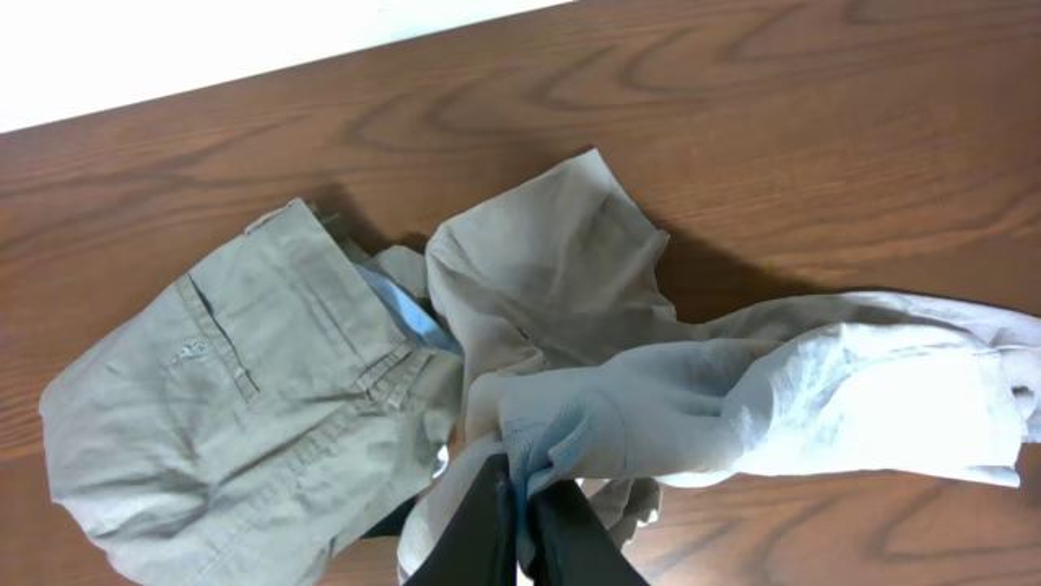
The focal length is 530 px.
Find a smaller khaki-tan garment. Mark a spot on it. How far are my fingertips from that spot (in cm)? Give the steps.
Where the fingertips would meet: pixel (518, 480), depth ~ 9.5 cm
Smaller khaki-tan garment: pixel (248, 420), depth ~ 36.0 cm
Forward = object depth - fingertip depth = 36.0 - 9.5 = 26.5 cm
Right of the fingertips ~ -18.8 cm
Down from the fingertips ~ 5.4 cm
Distance = sqrt(forward**2 + right**2 + down**2) = sqrt(26.5**2 + (-18.8)**2 + 5.4**2) = 32.9 cm
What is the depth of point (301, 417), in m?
0.359
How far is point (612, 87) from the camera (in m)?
0.535
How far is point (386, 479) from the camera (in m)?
0.363
